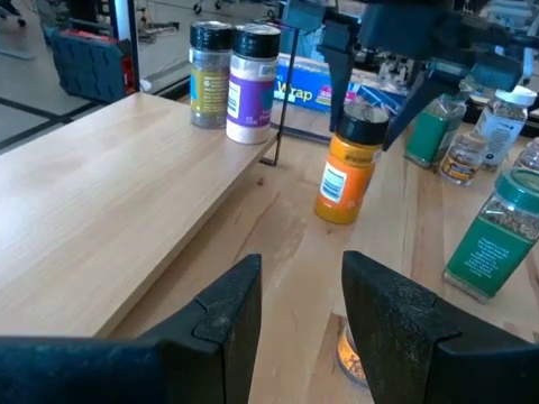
**To aim at the orange-labelled jar at 356,141, where should the TCP go, across and up or down?
(A) left 6.6 cm; up 0.1 cm
(B) right 6.6 cm; up 0.1 cm**
(B) right 6.6 cm; up 0.1 cm

**Report the distance the dark-lidded jar at 528,196 lies ahead of the fingertips along the gripper's heading.
(A) 3.2 cm
(B) 13.9 cm
(C) 6.6 cm
(D) 1.5 cm**
(B) 13.9 cm

**How far forward, along the gripper's axis, is the orange-labelled jar at 356,141 from the tips of the jaws?
(A) 42.7 cm
(B) 85.6 cm
(C) 10.6 cm
(D) 21.3 cm**
(D) 21.3 cm

